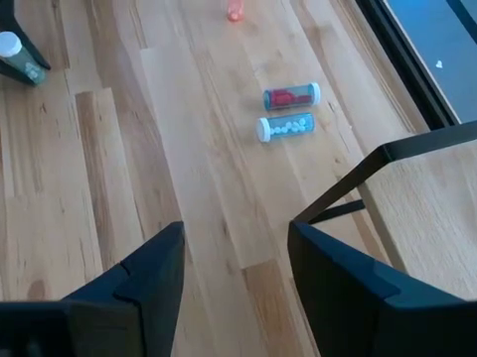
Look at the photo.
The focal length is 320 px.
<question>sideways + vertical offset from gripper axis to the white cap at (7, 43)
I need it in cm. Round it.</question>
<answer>22 cm left, 7 cm up</answer>
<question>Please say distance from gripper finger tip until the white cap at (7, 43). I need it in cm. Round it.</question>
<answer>about 35 cm</answer>
